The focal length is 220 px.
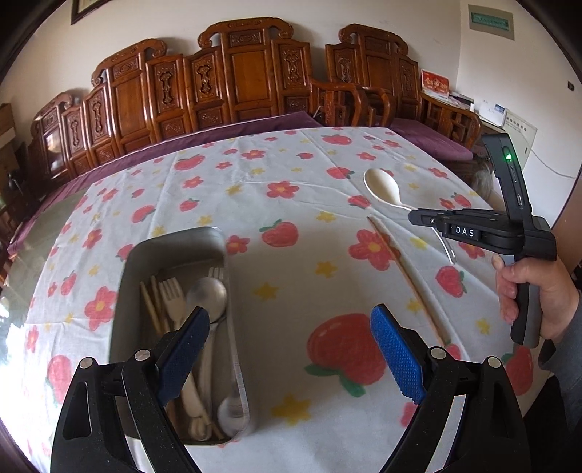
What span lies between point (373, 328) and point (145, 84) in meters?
1.430

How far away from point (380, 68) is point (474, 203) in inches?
48.50

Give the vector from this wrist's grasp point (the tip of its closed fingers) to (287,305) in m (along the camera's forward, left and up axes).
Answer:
(0.096, 0.003, -0.025)

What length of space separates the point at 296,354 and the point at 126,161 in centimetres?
120.4

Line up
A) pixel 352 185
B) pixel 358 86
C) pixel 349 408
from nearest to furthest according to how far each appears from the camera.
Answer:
1. pixel 349 408
2. pixel 352 185
3. pixel 358 86

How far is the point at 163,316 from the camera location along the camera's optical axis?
8.11 inches

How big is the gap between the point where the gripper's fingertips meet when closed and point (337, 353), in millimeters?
98

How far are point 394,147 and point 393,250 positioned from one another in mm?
397

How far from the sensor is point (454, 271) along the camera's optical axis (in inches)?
9.60

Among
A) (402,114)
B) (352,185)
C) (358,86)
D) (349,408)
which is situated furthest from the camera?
(402,114)

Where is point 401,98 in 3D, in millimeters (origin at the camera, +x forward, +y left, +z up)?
(1112, -737, 999)

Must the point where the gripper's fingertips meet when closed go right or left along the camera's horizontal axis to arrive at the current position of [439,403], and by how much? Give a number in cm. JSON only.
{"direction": "right", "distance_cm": 4.5}

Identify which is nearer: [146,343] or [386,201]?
[146,343]

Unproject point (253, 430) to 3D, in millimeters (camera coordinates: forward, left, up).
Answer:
(141, 32, -155)

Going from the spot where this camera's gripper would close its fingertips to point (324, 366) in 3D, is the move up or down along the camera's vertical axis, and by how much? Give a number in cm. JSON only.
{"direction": "down", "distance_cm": 7.3}

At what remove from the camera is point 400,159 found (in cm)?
46.7

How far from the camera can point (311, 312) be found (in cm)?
22.1

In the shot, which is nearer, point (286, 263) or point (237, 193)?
point (286, 263)

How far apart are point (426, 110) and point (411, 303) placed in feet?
5.157

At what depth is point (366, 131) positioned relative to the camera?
1.969ft

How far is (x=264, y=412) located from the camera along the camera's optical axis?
0.153 m

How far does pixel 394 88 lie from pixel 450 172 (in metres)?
1.090

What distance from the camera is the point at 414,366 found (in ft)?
0.215

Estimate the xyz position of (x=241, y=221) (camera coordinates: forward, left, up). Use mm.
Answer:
(317, 71, 37)

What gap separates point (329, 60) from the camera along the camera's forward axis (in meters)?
0.944

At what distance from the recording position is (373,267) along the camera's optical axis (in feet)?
0.841

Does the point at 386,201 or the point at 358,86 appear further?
the point at 358,86
